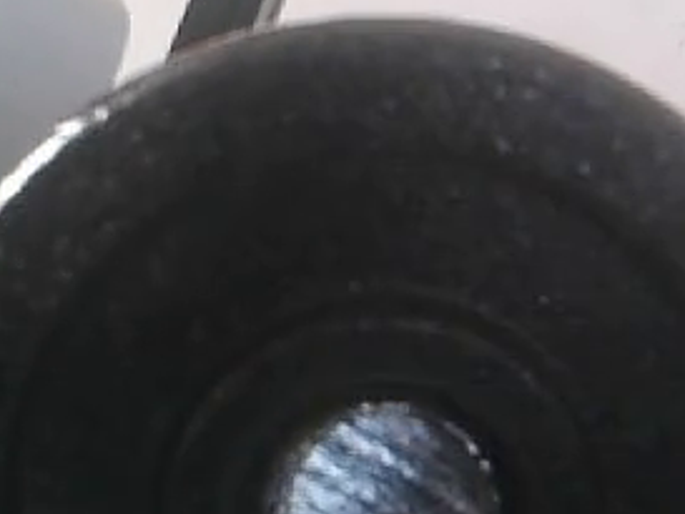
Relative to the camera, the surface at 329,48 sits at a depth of 96 mm.
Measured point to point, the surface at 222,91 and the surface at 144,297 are 17 mm apart.
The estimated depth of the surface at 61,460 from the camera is 98 mm.
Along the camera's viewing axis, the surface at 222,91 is 96 mm out.
